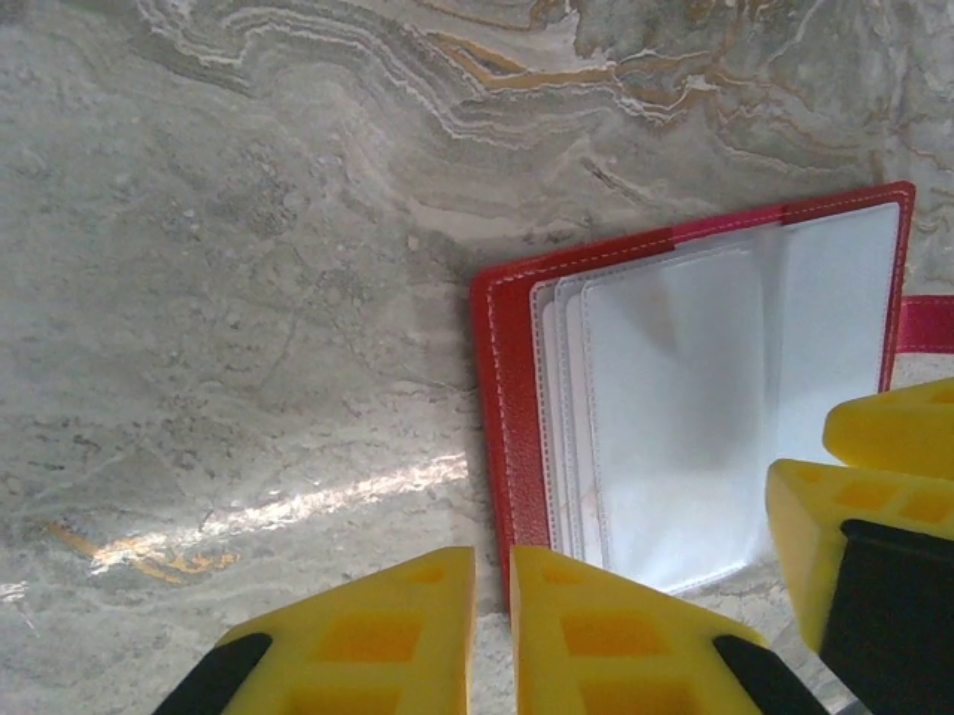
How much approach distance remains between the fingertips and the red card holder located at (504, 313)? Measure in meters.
about 0.051 m
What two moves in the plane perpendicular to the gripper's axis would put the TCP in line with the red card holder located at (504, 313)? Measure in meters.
right: 0.003 m; up: 0.025 m
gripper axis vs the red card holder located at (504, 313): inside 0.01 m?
no
